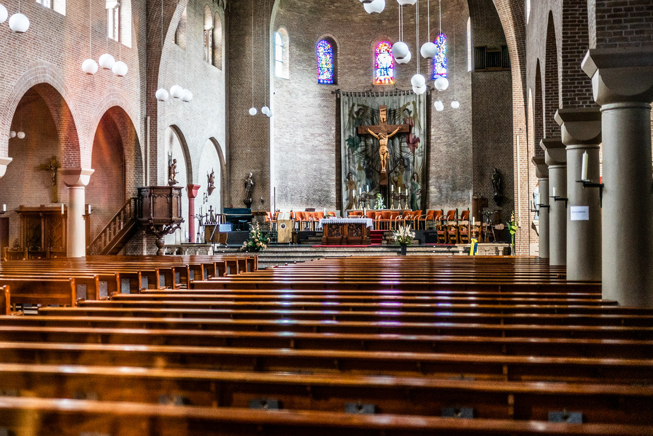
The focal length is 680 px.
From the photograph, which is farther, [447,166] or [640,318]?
[447,166]

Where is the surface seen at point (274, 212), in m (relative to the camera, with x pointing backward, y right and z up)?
(-25.87, -2.01, 0.23)

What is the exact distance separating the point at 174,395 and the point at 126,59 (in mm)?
17814

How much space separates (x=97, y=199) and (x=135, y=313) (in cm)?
1619

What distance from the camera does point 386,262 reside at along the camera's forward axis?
523 inches

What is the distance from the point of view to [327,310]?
5.65 meters

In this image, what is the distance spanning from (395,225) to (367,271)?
1554cm

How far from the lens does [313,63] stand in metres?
29.0

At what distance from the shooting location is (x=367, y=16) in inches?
1155

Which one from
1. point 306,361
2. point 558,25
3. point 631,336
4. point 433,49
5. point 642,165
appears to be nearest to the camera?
point 306,361

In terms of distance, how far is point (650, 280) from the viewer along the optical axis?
6.86 m

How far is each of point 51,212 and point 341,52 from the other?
14.9 metres

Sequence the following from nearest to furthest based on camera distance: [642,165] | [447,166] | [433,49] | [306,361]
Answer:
[306,361] < [642,165] < [433,49] < [447,166]

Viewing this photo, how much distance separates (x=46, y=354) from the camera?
367 cm

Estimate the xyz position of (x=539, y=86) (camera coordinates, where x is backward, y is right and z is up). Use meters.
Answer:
(-15.54, 4.83, 3.00)

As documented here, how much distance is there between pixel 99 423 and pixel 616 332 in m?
3.36

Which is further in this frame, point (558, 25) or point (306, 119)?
point (306, 119)

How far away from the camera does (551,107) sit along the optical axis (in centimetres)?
1273

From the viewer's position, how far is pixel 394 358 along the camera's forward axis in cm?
350

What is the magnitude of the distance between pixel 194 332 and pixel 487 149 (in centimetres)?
2221

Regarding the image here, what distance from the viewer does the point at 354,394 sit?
2.96m

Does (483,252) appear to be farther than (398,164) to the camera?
No

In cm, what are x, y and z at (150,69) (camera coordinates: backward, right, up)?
(-2026, -533, 451)
